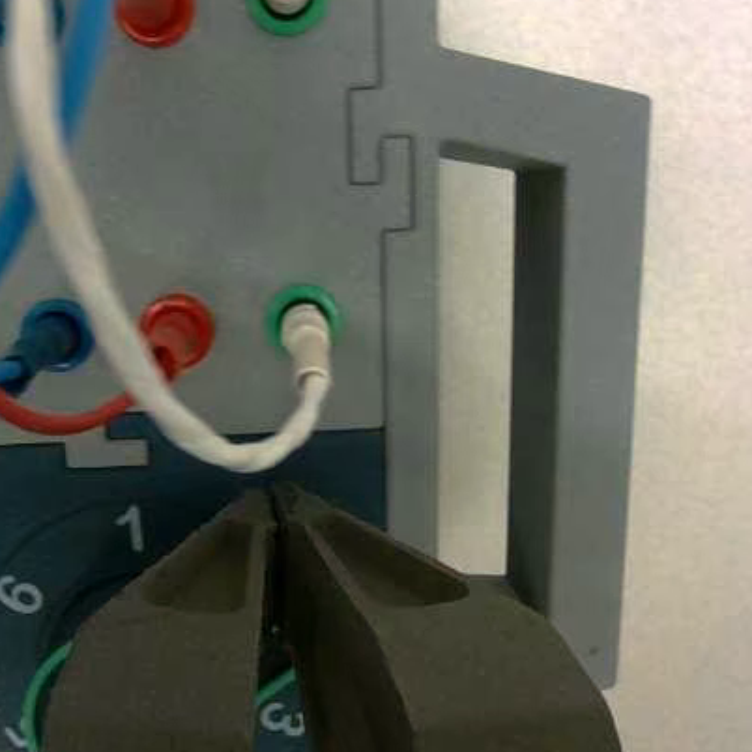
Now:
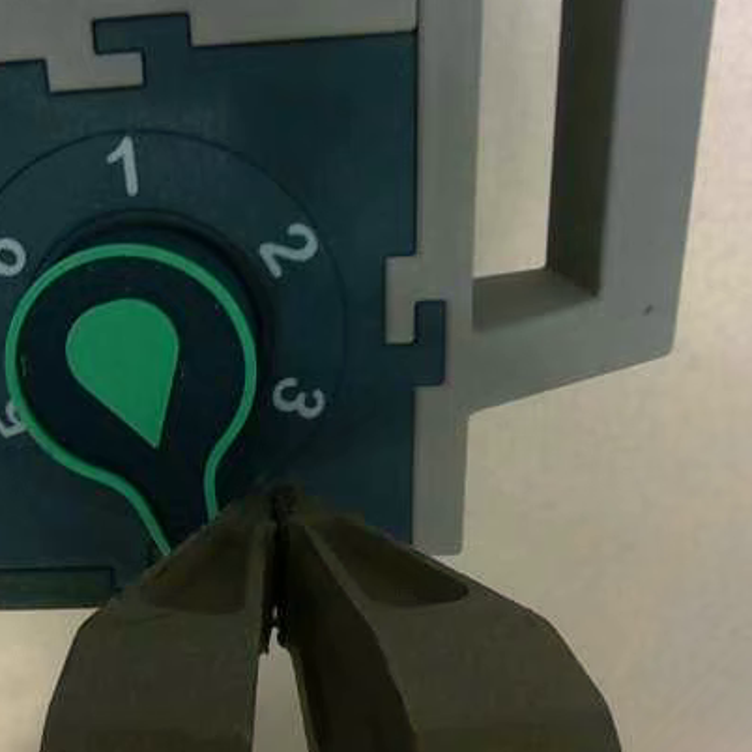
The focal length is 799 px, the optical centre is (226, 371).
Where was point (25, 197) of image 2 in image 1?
[43, 550]
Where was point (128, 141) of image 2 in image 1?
[134, 508]
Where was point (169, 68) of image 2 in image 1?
[170, 452]
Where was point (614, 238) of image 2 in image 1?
[559, 592]
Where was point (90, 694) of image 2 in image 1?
on the gripper
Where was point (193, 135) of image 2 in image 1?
[191, 505]
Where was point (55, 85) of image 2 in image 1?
[71, 463]
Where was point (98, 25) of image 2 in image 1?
[112, 418]
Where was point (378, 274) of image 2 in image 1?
hidden
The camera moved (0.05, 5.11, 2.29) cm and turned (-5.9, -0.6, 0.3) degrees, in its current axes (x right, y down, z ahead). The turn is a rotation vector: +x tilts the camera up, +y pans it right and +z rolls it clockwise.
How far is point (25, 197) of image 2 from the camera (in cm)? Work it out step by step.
Match in image 1: (43, 550)
Lens distortion: small
With the camera's turn undone = (43, 550) rotated by (5.9, 0.6, -0.3) degrees = (56, 466)
Shift in y = 466 - 197 = 269 px
Pixels from centre = 466 - 371 = 95 px
Depth = (focal length × move down - pixels from centre × move ahead) / shift = (799 × 5.11 - 95 × 2.29) / 269 = (4082.89 - 217.55) / 269 = 3865.34 / 269 = 14.4 cm
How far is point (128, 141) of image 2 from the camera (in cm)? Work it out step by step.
Match in image 1: (134, 508)
Lens distortion: small
With the camera's turn undone = (134, 508) rotated by (5.9, 0.6, -0.3) degrees = (144, 425)
Shift in y = 425 - 141 = 284 px
Pixels from centre = 425 - 371 = 54 px
Depth = (focal length × move down - pixels from centre × move ahead) / shift = (799 × 5.11 - 54 × 2.29) / 284 = (4082.89 - 123.66) / 284 = 3959.23 / 284 = 13.9 cm
